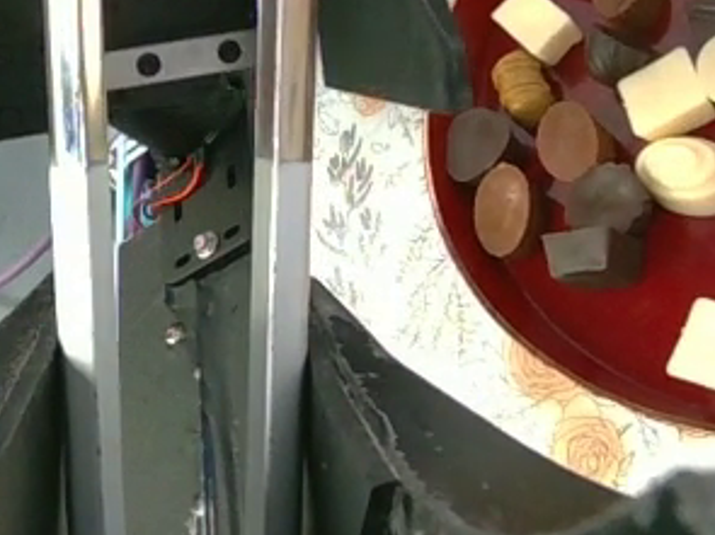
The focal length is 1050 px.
The estimated depth of point 146,170 from the camera is 61.9 centimeters.
The depth of point 670,284 is 38.2 centimeters.
Point 708,417 sits 34.2 centimeters from the camera.
The vector from point 708,417 to point 403,78 has a length of 19.2 centimeters.
